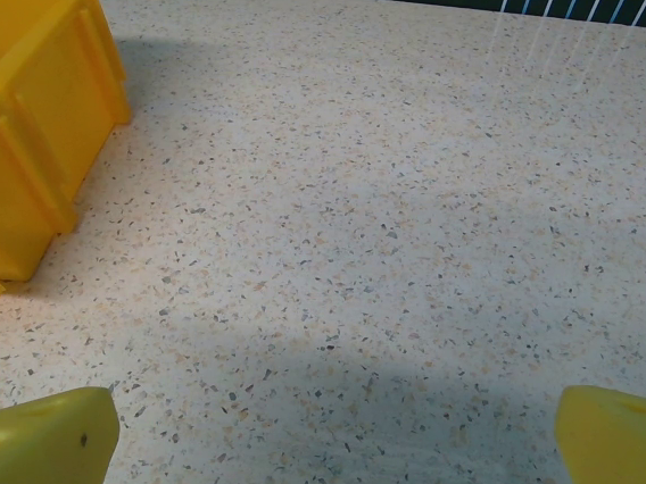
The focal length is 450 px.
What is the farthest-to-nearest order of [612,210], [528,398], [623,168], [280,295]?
[623,168] > [612,210] > [280,295] > [528,398]

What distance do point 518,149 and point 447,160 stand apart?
0.154 ft

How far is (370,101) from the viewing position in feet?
0.981

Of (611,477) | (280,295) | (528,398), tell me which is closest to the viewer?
(611,477)

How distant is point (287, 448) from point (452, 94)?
250 mm

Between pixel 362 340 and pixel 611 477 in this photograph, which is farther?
pixel 362 340

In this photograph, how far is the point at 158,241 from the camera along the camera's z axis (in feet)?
0.724

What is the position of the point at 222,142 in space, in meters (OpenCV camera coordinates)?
(-0.061, -0.060, 0.270)

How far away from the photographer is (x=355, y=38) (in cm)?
35.6

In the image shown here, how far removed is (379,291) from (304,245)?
0.044m

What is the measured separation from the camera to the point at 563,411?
0.090 m

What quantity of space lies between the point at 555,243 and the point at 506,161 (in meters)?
0.063

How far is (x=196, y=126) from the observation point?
28.0cm

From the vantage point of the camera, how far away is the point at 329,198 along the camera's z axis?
24.0cm

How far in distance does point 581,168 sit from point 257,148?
0.629 feet

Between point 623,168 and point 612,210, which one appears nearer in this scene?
point 612,210

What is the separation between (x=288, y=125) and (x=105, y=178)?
11.2 cm

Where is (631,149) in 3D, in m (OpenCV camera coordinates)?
(0.191, -0.057, 0.270)

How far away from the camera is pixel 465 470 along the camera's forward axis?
155mm

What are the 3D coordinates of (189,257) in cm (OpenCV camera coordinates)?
(-6.4, 0.7, 21.5)

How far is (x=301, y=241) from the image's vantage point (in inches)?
8.72

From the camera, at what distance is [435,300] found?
200mm

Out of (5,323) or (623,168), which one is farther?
(623,168)
